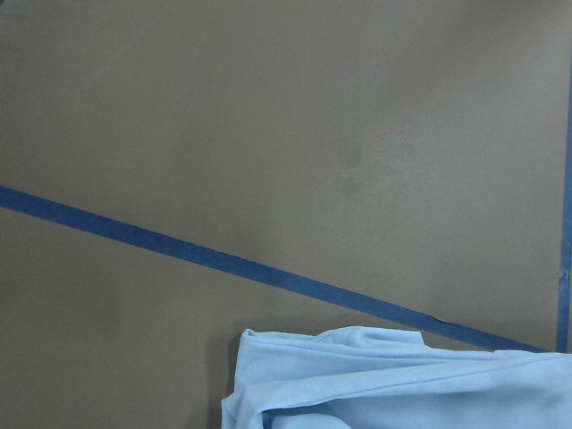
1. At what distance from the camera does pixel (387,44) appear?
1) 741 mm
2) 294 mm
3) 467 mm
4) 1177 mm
2
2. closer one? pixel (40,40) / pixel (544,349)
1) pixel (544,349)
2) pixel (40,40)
2
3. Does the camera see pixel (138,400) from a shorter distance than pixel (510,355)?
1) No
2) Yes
2
